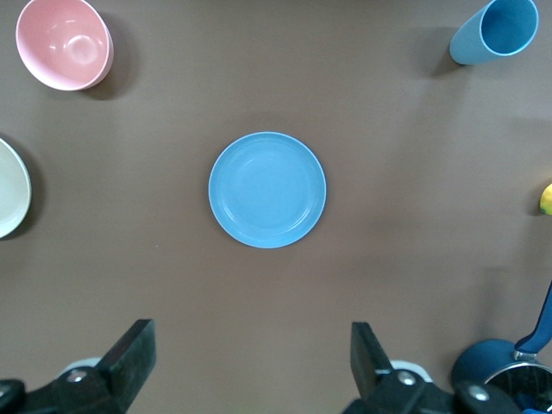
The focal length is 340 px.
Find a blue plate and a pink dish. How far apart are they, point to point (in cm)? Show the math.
Blue plate: at (267, 181), depth ≈ 58.1 cm
Pink dish: at (64, 40), depth ≈ 52.6 cm
Difference in the image plane ≈ 39.0 cm
Depth difference = 58.1 − 52.6 = 5.5 cm
Distance = √(difference in the image plane² + depth difference²) = √(39.0² + 5.5²) = 39.4 cm
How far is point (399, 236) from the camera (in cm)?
60.6
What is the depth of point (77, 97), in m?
0.56
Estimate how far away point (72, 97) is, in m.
0.56
